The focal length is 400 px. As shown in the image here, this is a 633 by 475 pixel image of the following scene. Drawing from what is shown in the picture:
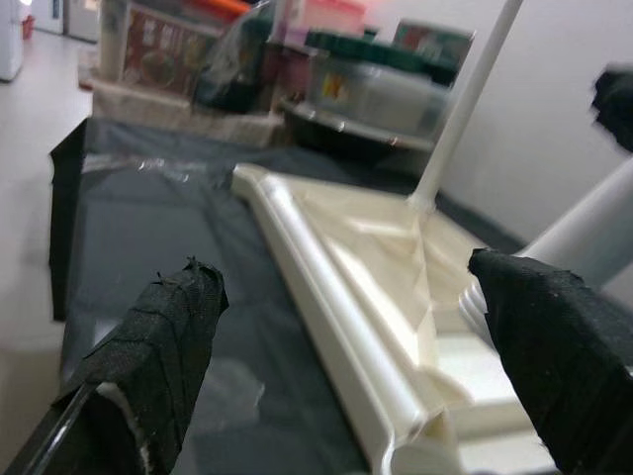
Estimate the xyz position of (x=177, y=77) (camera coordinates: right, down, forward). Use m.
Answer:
(-0.373, -0.415, 1.050)

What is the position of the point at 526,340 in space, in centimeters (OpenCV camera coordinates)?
(4.2, 2.1, 8.1)

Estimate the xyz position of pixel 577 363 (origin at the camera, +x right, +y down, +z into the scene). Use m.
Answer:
(0.043, 0.022, 0.068)

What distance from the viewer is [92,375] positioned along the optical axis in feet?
0.197

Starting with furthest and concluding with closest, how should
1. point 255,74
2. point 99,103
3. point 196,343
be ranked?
1. point 255,74
2. point 99,103
3. point 196,343

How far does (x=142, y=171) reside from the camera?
1.896ft

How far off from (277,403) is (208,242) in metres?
0.225

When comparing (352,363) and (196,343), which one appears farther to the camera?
(352,363)

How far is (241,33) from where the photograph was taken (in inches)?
42.07

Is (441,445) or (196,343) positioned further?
(441,445)

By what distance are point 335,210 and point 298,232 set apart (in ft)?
0.553

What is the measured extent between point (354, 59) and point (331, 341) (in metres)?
0.768

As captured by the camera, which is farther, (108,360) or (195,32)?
(195,32)

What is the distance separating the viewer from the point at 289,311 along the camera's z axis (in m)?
0.399

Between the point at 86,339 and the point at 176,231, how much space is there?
0.190 meters

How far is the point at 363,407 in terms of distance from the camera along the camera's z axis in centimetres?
29.4

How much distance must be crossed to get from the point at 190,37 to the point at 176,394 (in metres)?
1.127

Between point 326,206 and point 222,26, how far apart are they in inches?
27.19

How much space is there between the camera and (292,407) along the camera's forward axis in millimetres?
300

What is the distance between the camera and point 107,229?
0.428 m

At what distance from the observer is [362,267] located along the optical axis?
20.25 inches

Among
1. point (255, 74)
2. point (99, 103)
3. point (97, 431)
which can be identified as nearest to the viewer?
point (97, 431)

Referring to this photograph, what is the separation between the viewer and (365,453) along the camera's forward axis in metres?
0.282
